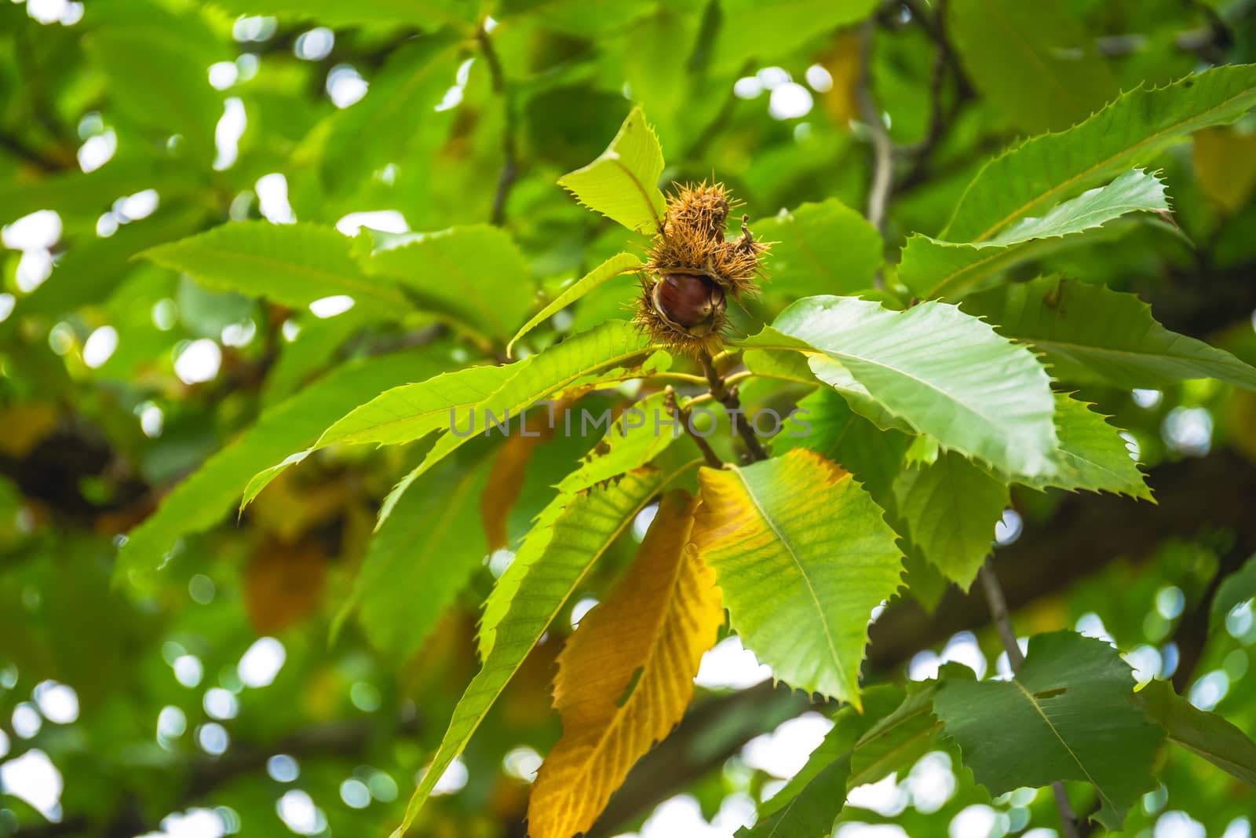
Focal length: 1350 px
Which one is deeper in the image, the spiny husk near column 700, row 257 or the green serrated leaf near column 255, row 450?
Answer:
green serrated leaf
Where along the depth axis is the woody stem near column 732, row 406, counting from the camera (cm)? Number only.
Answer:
44.4
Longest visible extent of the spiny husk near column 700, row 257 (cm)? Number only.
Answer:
5.1
